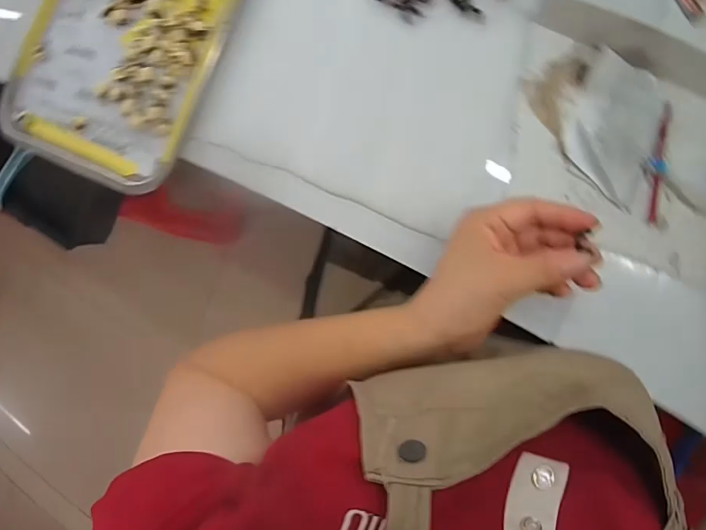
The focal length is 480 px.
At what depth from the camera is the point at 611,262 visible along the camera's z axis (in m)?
0.338

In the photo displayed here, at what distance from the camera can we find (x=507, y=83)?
342mm

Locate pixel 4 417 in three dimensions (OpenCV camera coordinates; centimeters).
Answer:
(-159.5, 73.9, 168.6)

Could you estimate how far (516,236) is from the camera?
0.287 meters

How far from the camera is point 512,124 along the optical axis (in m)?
0.344

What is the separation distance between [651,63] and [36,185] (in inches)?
33.96

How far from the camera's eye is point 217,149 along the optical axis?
1.261 ft

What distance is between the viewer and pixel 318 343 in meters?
0.310

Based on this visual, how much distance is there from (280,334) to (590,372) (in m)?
0.205

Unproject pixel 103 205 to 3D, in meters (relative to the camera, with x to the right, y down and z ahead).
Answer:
(-0.404, -0.098, 0.691)

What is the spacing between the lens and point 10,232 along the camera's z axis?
1.411 meters

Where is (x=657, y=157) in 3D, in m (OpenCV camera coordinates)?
(0.253, -0.084, 0.320)

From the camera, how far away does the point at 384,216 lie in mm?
373

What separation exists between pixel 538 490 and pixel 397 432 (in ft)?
0.295

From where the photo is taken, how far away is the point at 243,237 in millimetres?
1192

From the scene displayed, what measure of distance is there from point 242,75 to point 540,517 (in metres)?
0.388
